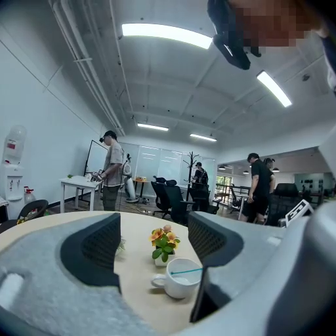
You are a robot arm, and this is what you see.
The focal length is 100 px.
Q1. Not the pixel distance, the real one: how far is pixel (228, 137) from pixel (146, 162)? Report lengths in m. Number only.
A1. 4.54

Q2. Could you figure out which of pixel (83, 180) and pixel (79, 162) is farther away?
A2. pixel (79, 162)

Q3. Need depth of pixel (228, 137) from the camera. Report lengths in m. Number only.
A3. 4.88

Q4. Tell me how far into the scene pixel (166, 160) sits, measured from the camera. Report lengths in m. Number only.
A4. 4.90

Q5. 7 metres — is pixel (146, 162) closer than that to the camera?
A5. Yep

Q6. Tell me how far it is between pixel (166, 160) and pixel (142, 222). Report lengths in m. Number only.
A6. 4.38

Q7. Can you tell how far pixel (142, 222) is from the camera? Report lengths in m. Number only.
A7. 0.59

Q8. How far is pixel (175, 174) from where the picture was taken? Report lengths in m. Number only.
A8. 4.94

